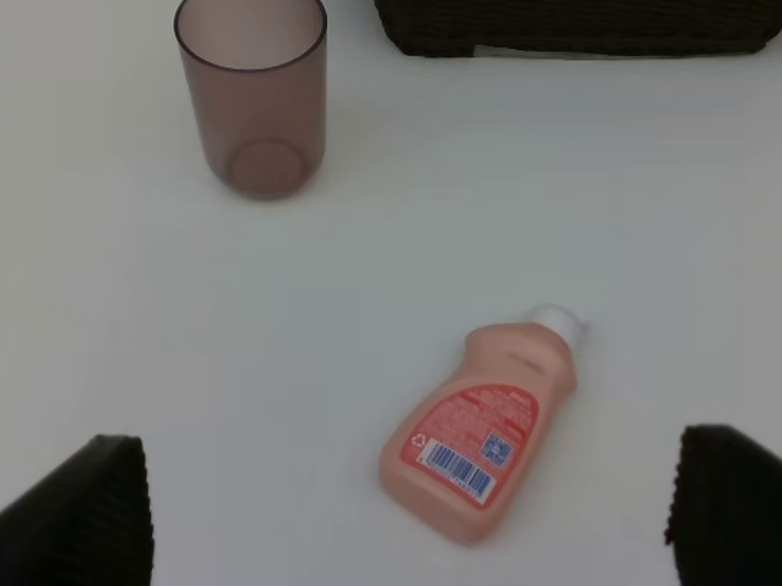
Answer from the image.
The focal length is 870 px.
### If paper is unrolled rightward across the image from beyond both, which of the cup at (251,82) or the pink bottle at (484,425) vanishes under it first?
The cup

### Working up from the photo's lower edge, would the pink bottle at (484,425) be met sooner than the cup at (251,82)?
Yes

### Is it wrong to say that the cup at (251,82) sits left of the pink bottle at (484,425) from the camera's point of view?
No

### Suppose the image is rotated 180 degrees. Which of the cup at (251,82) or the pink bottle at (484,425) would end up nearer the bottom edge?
The cup

